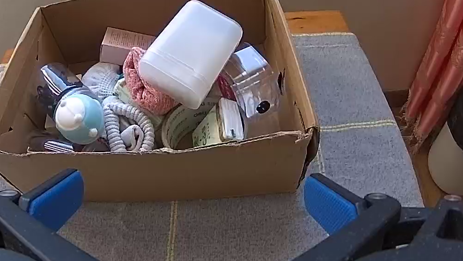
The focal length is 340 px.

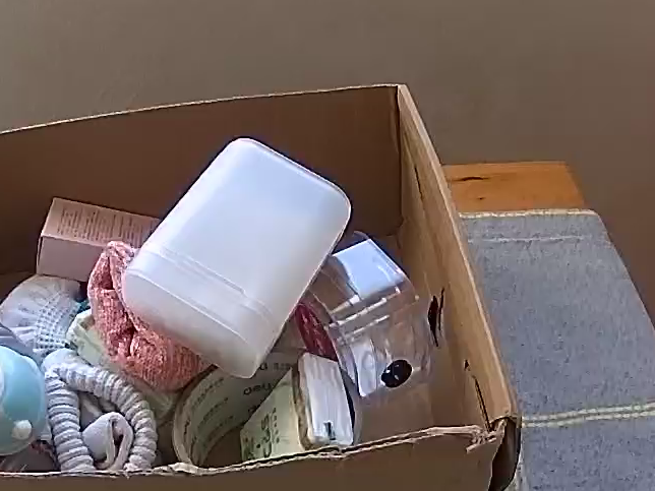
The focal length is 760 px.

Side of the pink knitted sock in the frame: left.
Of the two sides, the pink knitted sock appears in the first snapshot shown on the left.
